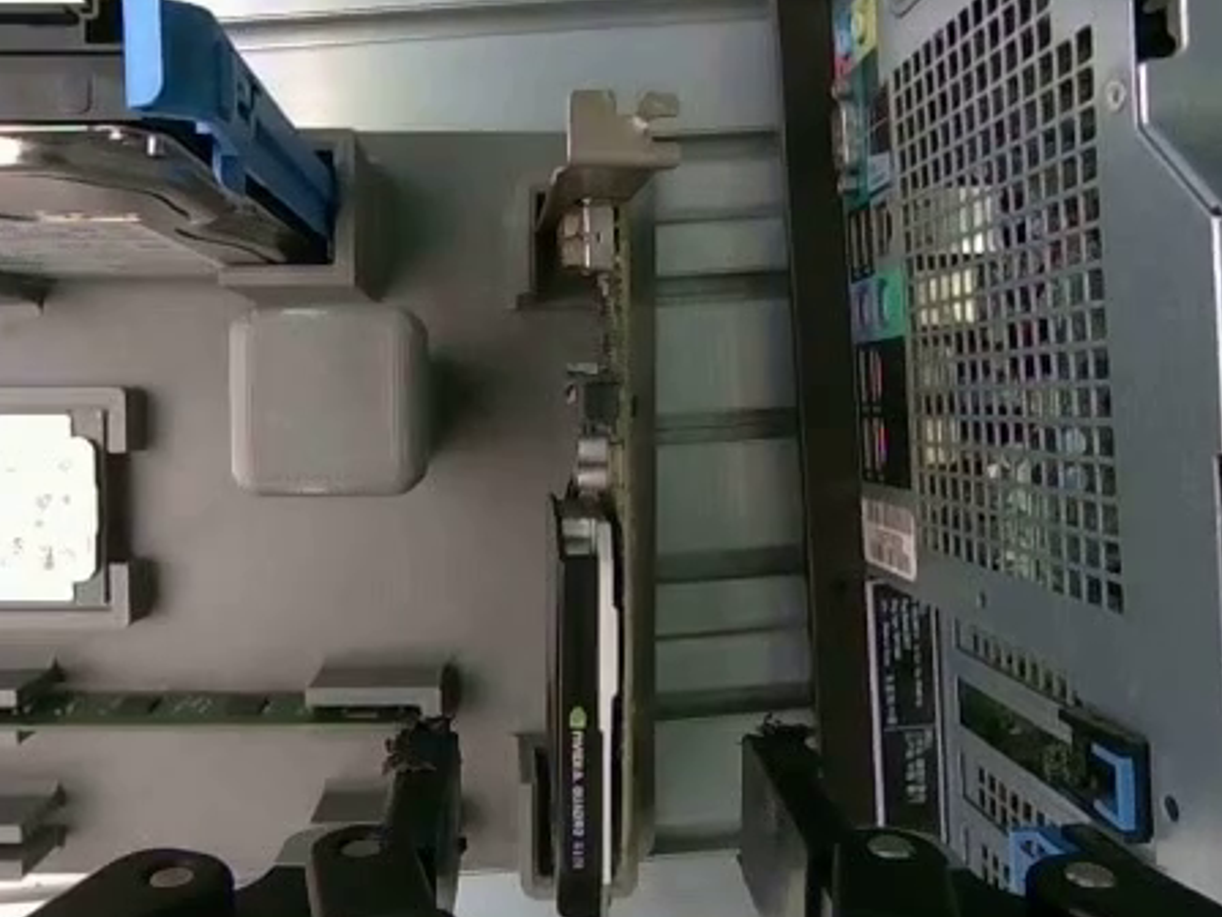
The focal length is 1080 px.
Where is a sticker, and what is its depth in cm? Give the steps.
Pixel: (887, 525)
Edge pixels: (889, 503), (889, 571)
Apparent span = 571 − 503 = 68 px
Actual span ≈ 1.8 cm
Depth = focal length × actual span / apparent span = 1080 × 1.8 / 68 = 28.6 cm
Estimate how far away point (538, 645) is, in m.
0.304
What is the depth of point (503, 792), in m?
0.305
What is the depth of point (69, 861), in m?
0.303
